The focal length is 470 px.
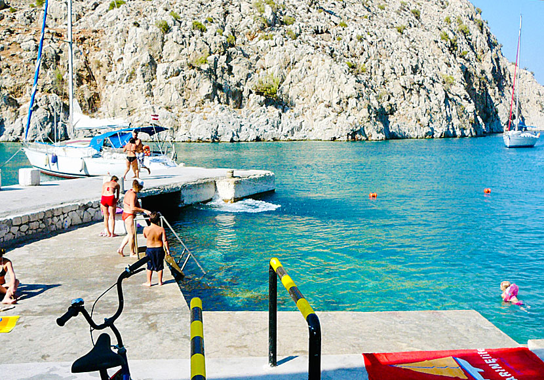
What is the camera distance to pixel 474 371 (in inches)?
170

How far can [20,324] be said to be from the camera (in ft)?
21.0

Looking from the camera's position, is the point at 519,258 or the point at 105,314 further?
the point at 519,258

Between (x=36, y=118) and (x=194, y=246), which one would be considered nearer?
(x=194, y=246)

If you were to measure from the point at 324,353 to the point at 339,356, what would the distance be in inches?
36.1

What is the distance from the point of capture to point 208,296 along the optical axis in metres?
11.0

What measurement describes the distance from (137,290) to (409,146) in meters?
73.6

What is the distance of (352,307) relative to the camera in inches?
413

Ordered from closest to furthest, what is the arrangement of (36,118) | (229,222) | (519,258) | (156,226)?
(156,226)
(519,258)
(229,222)
(36,118)

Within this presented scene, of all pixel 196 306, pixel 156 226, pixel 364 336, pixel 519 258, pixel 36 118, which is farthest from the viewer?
pixel 36 118

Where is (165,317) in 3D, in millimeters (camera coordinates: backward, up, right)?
(-6699, -1830, -1529)

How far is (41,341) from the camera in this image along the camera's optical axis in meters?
5.87

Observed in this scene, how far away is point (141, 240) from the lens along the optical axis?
1124 centimetres

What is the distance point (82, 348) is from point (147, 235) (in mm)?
3012

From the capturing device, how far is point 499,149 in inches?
2916

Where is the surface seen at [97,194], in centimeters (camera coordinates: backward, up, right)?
(-1585, -14, -593)

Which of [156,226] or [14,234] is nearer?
[156,226]

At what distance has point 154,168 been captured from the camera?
26.9 meters

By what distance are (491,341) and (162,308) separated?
4.66 m

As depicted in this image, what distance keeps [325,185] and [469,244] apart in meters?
15.4

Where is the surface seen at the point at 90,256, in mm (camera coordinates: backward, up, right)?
(-10078, -1437, -3928)

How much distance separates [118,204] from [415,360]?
11.1 meters

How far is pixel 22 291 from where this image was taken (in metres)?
7.83
